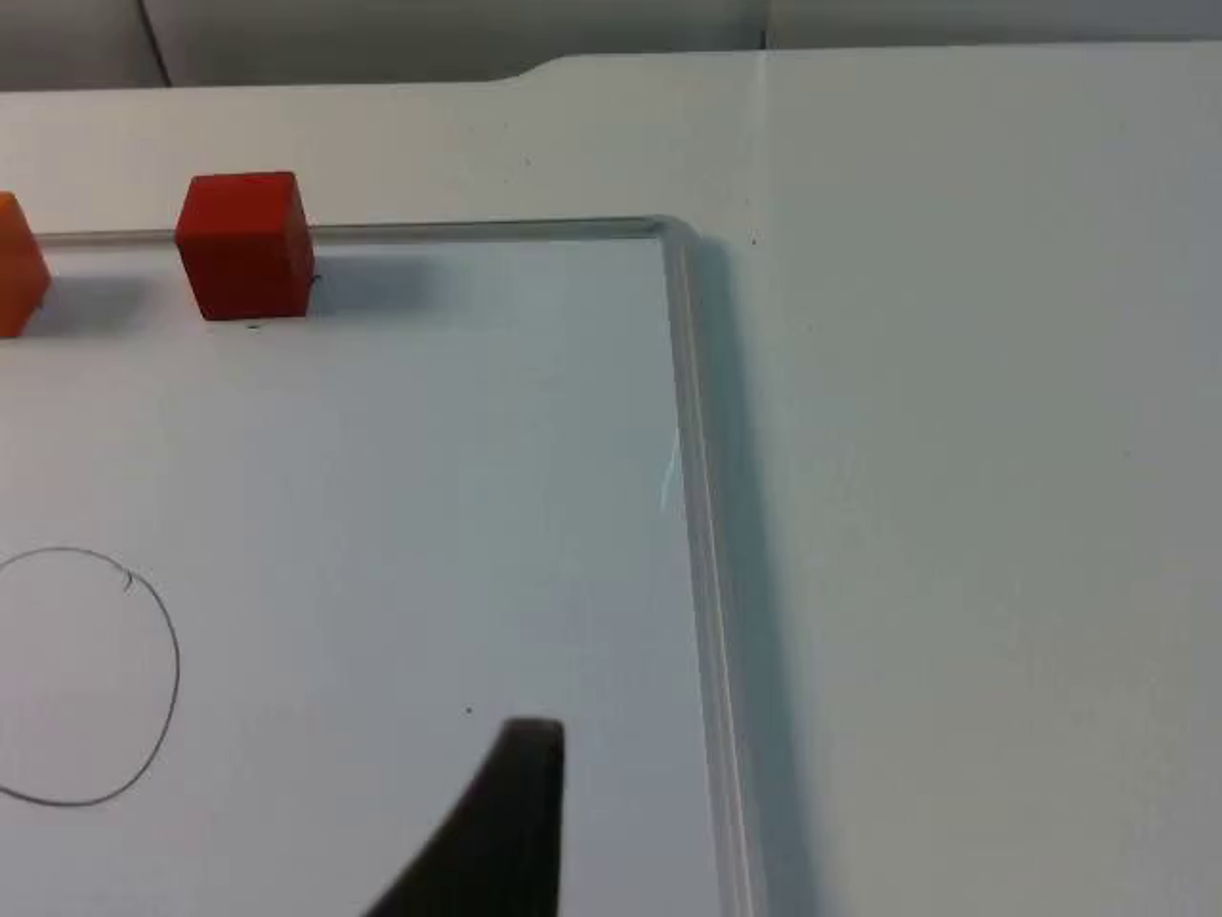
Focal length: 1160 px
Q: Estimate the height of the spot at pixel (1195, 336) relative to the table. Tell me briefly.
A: It's 0mm up.
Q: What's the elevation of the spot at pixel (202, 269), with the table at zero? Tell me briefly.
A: Its height is 40mm.
